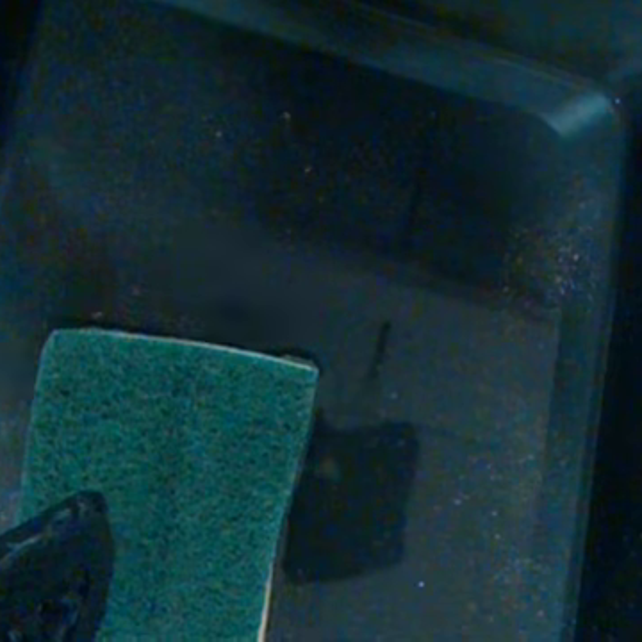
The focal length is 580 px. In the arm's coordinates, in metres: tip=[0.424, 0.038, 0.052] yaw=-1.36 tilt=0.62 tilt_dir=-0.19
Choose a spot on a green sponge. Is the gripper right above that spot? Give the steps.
Green sponge: at (172, 419)
Where the gripper would land: (315, 474)
Error right in the image ≈ -0.035 m
Error up in the image ≈ 0.016 m
Image right, in the arm's axes = (cos(yaw), sin(yaw)) = (cos(-1.36), sin(-1.36)) = (0.209, -0.978)
Image up, in the arm's axes = (-sin(yaw), cos(yaw)) = (0.978, 0.209)
Move = error right × image right + error up × image up = -0.035 × (0.209, -0.978) + 0.016 × (0.978, 0.209) = (0.008, 0.038) m
Target = tip + move = (0.424, 0.038) + (0.008, 0.038) = (0.432, 0.076) m
Distance to move = √(0.008² + 0.038²) = 0.039 m
Lined up (within 0.02 m)? 0.039 ≥ 0.02, so no
